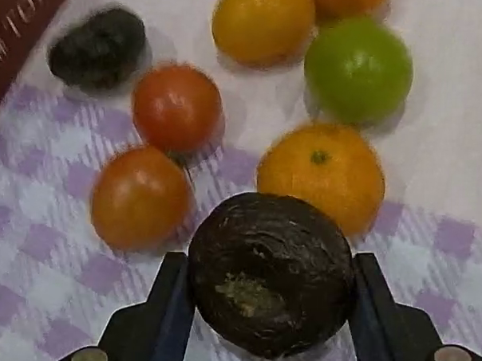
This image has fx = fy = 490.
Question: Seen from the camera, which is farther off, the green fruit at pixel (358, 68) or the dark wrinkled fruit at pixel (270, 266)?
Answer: The green fruit

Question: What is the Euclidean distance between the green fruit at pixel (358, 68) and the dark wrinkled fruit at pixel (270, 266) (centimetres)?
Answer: Roughly 7.4 cm

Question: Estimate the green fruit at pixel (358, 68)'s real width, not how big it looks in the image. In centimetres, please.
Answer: Roughly 3.4 cm

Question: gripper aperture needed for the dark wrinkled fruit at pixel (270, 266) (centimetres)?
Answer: Roughly 3.7 cm

